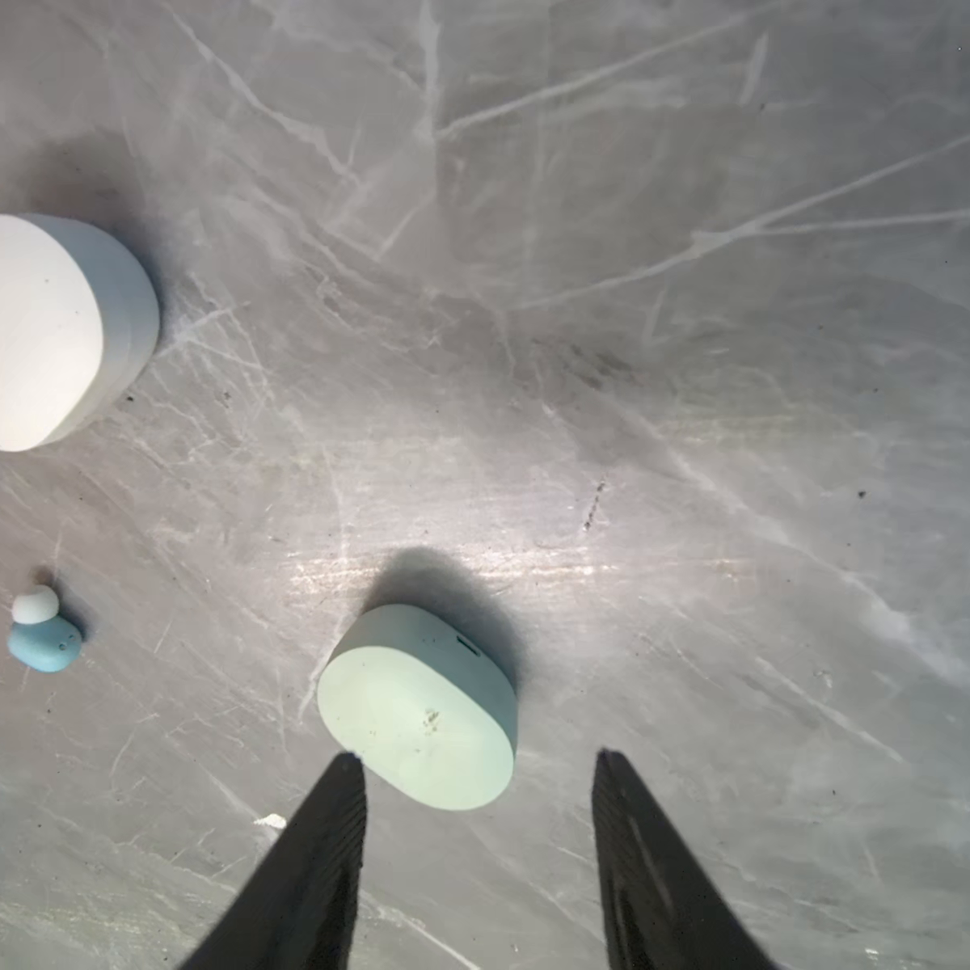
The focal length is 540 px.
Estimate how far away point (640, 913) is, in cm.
6.9
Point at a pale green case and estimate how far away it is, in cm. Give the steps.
Position in the image: (421, 706)
Edges: (337, 645), (513, 770)
Size in pixels = √((513 − 337)² + (770 − 645)²) = 216 px
Real size ≈ 5.7 cm
Depth = focal length × real size ÷ size in pixels = 540 × 5.7 ÷ 216 = 14.2 cm
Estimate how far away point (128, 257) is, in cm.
13.5
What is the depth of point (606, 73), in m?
0.112
